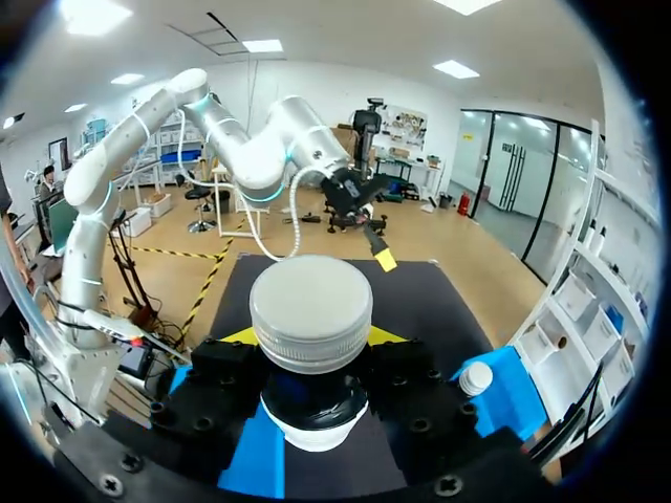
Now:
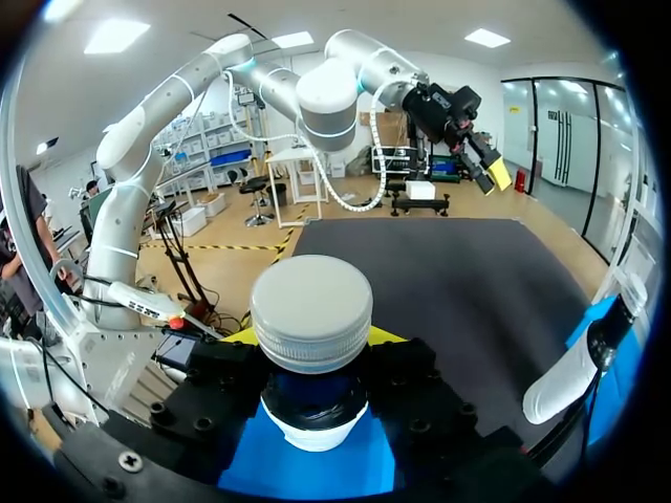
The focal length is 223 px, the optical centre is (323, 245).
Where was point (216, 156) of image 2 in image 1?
[167, 153]
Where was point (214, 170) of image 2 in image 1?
[163, 167]
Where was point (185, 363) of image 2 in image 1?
[137, 368]
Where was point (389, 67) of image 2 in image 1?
[314, 150]
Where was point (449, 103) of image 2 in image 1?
[358, 192]
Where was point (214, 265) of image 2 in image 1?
[157, 271]
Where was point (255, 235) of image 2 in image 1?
[196, 241]
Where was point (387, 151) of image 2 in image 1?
hidden
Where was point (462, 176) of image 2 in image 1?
[405, 196]
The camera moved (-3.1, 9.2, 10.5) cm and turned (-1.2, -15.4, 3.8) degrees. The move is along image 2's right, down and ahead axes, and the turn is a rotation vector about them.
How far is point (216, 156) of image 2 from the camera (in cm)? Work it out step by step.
Match in image 1: (167, 153)
Lens distortion: too large to triangulate
Depth: about 373.2 cm
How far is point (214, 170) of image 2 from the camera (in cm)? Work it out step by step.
Match in image 1: (163, 167)
Lens distortion: too large to triangulate
Depth: about 378.7 cm
